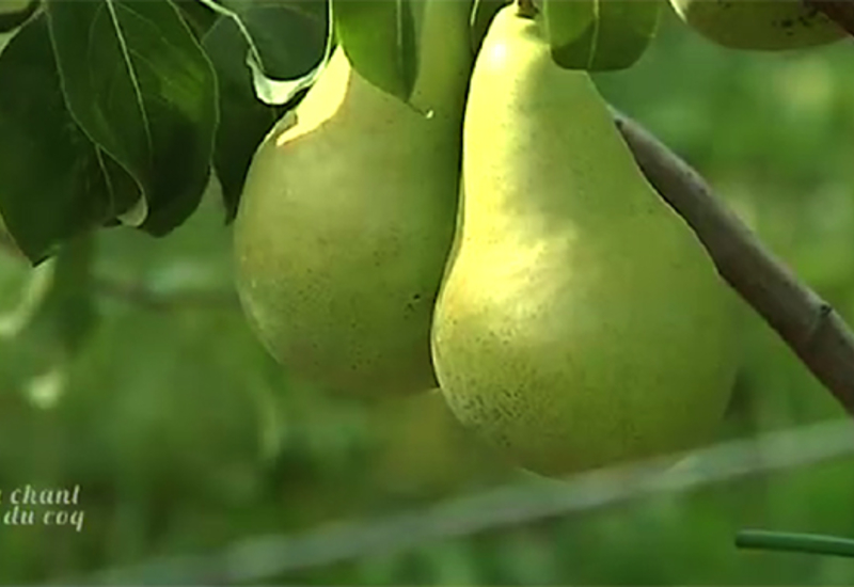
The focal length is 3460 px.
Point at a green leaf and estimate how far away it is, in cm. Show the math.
Pixel: (236, 112)
Endpoints: (227, 18), (232, 219)
Size in the image = √((232 − 227)² + (219 − 18)²) = 201 px
Real size ≈ 5.3 cm
Distance from the camera = focal length × real size ÷ size in the image = 3460 × 5.3 ÷ 201 = 91.2 cm
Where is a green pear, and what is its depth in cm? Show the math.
Pixel: (573, 279)
Endpoints: (500, 13), (621, 458)
Size in the image = √((621 − 500)² + (458 − 13)²) = 461 px
Real size ≈ 10.9 cm
Distance from the camera = focal length × real size ÷ size in the image = 3460 × 10.9 ÷ 461 = 81.8 cm
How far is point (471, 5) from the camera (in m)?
0.877
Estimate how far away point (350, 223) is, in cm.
83.7
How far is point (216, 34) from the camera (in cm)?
91.0
